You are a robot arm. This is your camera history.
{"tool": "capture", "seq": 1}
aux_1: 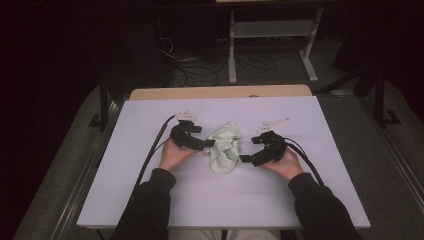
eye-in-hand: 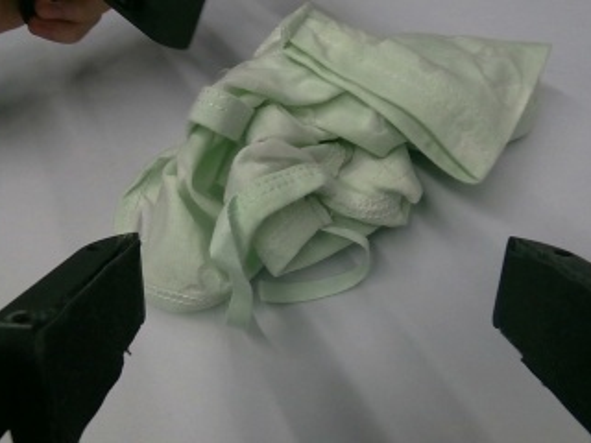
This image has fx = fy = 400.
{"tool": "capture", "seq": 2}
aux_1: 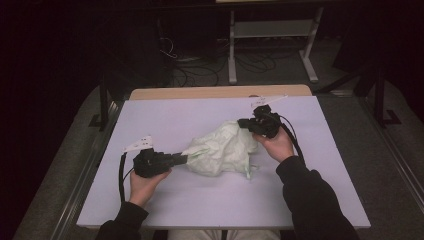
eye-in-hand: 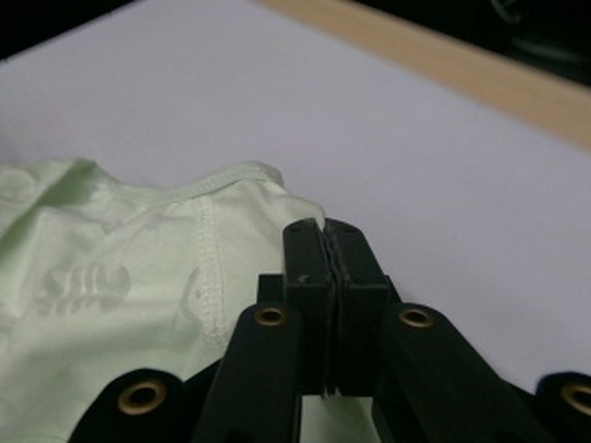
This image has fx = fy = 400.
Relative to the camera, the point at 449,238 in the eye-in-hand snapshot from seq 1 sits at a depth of 6 inches.
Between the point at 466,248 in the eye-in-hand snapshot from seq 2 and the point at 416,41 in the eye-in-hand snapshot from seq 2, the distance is 10 inches.
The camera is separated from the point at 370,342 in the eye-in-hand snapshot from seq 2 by 3 inches.
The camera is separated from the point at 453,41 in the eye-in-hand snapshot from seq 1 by 7 inches.
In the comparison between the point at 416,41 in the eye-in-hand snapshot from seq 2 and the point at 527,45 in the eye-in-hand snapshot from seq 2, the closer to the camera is the point at 416,41 in the eye-in-hand snapshot from seq 2.
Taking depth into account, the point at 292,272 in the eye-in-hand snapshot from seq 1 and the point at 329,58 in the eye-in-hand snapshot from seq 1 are 3 inches apart.
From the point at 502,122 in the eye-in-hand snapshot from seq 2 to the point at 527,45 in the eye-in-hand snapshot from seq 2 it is 55 inches.
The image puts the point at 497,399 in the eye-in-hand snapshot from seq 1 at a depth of 5 inches.
